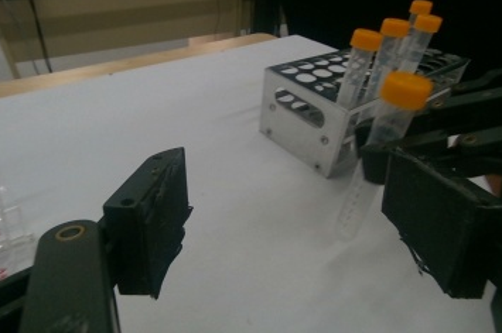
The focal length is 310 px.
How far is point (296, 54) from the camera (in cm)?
56.0
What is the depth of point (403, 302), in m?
0.20
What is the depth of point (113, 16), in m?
1.40
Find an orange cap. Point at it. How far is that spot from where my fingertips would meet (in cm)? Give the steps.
Where the fingertips would meet: pixel (281, 169), depth ≈ 11.2 cm
Orange cap: pixel (407, 88), depth ≈ 13.5 cm
Ahead = object depth - fingertip depth = 13.5 - 11.2 = 2.3 cm
Right of the fingertips ≈ 5.8 cm
Down from the fingertips ≈ -3.6 cm
Total distance = sqrt(ahead^2 + right^2 + down^2) = sqrt(2.3^2 + 5.8^2 + (-3.6)^2) = 7.2 cm
